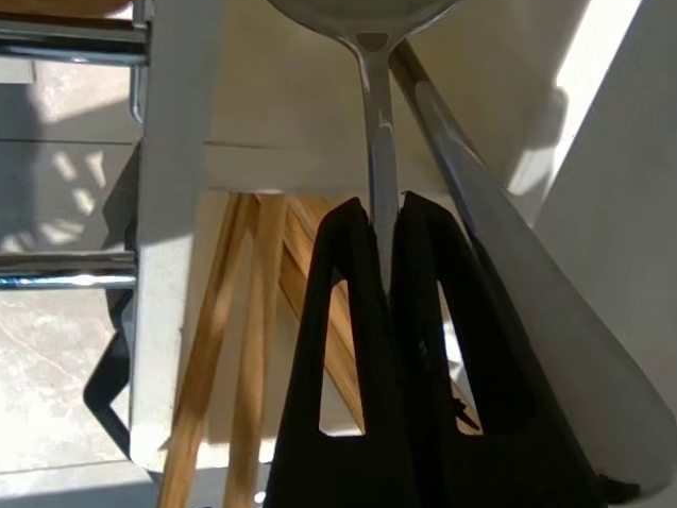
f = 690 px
depth from camera for point 401,252
Options: 17.3 centimetres | 11.4 centimetres
11.4 centimetres

Let me know the depth of point 425,233.
Options: 16.8 centimetres | 11.5 centimetres
11.5 centimetres

Depth-wise, which is further back, point 375,231 or point 109,384?
Options: point 375,231 | point 109,384
point 109,384

Point 99,470 to point 375,231, how far?
Options: 214.2 centimetres | 397.4 centimetres | 115.5 centimetres | 62.2 centimetres
115.5 centimetres

Can you tell if point 351,0 is closer to the camera than point 99,470?
Options: No | Yes
Yes

How far from the camera would you say point 32,504 is?
Options: 115.8 centimetres | 53.0 centimetres
115.8 centimetres

Straight-line distance, point 32,504 to point 109,384?
Options: 62.5 centimetres | 111.1 centimetres
62.5 centimetres

